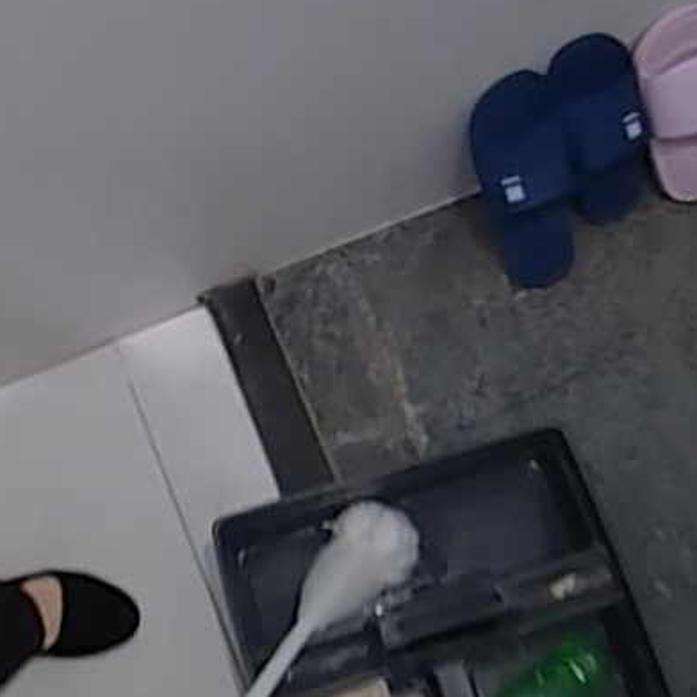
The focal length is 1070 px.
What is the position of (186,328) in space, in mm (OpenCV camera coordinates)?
(-187, -23, 1247)

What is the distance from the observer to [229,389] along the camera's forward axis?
121.8 cm

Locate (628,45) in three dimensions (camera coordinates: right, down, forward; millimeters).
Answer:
(307, -333, 1166)

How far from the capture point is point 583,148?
111.9cm

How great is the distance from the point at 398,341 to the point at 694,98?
1.391ft

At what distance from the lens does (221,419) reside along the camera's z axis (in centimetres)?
120.3

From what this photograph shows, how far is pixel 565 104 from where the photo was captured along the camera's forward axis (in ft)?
3.677

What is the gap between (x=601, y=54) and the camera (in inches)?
43.97

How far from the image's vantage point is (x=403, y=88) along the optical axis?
1101mm

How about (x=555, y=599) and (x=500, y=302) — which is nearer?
(x=555, y=599)

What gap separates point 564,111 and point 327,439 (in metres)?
0.434

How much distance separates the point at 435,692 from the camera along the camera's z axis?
104.9cm

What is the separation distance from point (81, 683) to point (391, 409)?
17.37 inches

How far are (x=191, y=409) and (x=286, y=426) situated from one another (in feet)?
0.365

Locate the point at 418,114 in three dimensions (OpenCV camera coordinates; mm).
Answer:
(74, -248, 1134)

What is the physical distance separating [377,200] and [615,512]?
1.443 feet

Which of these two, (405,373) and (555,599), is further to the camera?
(405,373)

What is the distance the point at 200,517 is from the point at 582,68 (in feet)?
2.064

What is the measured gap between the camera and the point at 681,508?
1152mm

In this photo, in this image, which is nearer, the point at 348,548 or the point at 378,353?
the point at 348,548

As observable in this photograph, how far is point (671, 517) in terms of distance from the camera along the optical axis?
114.6 centimetres
